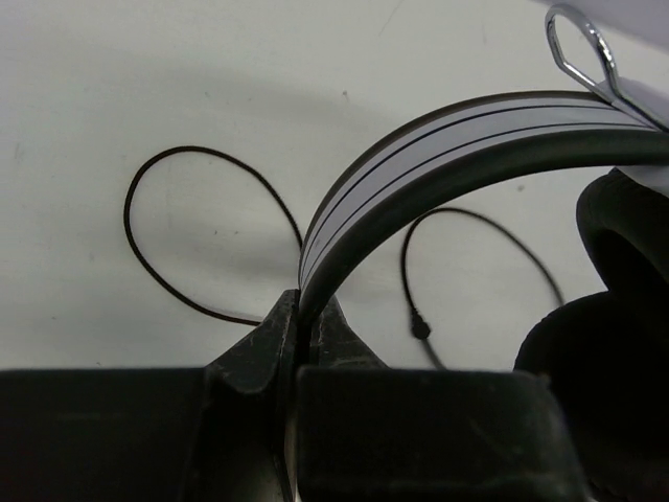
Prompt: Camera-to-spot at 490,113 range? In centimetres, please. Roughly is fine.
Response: 10 centimeters.

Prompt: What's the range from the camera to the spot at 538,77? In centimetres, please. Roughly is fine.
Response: Looks like 44 centimeters.

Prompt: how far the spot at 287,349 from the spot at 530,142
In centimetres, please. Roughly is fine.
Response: Roughly 7 centimeters in a straight line.

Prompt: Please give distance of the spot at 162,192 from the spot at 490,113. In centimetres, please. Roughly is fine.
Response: Just about 29 centimeters.

